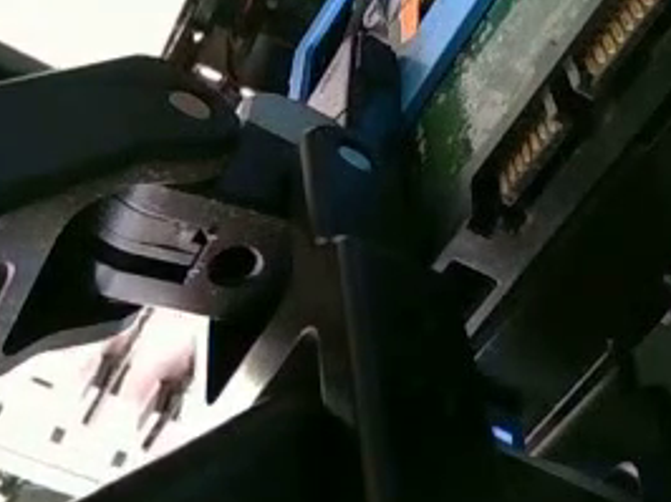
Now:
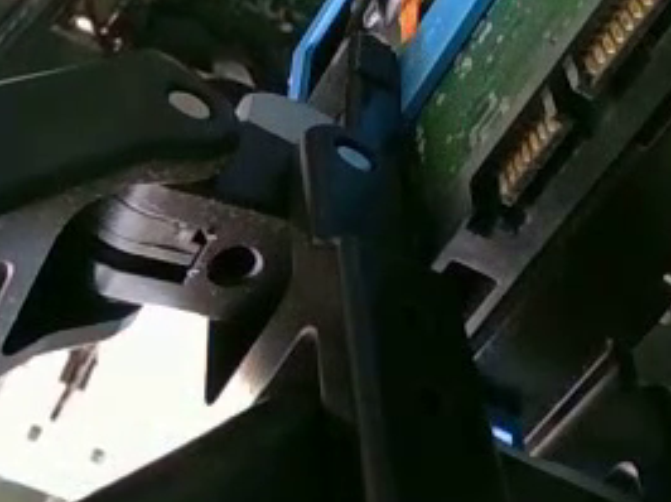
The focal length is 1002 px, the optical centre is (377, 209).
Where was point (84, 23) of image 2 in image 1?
[208, 72]
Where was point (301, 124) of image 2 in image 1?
on the gripper
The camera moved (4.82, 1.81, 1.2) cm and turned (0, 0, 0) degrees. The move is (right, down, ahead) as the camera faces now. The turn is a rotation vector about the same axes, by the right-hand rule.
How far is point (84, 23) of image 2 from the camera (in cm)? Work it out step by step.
Match in image 1: (208, 72)
Lens distortion: small
Corrected for the turn = (208, 72) rotated by (0, 0, 0) degrees = (208, 72)
Shift in x = 208 - 84 = 124 px
Pixels from centre = 208 - 377 = -169 px
Depth = (focal length * move right - pixels from centre * move ahead) / shift = (1002 * 4.82 - (-169) * 1.2) / 124 = (4829.64 - (-202.8)) / 124 = 5032.44 / 124 = 40.6 cm
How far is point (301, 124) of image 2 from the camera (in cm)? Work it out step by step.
Match in image 1: it moves with the camera, so can't triangulate
Depth: about 13.2 cm
